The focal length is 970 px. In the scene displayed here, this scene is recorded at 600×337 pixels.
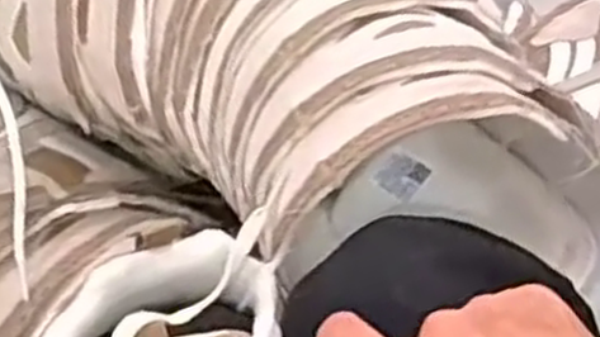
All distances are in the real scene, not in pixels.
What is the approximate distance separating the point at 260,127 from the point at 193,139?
55 mm

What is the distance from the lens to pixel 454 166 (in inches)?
19.44

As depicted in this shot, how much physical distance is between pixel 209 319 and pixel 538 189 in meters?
0.189

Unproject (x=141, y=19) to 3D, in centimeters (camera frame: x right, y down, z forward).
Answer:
(-8.2, -7.8, 51.1)

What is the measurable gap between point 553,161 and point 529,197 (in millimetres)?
22

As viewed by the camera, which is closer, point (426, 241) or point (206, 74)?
point (426, 241)

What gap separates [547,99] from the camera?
446 mm

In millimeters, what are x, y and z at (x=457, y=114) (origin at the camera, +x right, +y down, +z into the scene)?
(67, -23, 412)

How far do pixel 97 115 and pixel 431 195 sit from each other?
0.183 m

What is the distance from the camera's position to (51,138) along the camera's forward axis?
1.749 feet

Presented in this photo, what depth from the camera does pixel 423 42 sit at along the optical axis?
0.444 metres

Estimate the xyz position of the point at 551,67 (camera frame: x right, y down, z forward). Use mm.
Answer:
(163, -65, 617)

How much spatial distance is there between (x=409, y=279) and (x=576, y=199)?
16.5cm

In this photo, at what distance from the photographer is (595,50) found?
0.638 m

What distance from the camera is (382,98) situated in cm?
42.6

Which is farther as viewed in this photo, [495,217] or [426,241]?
[495,217]

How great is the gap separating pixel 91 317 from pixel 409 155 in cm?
18.1

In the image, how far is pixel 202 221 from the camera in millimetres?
560

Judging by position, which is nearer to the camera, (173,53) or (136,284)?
(136,284)

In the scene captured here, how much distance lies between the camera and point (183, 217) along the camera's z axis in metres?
0.560

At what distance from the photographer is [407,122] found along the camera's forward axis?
1.337ft
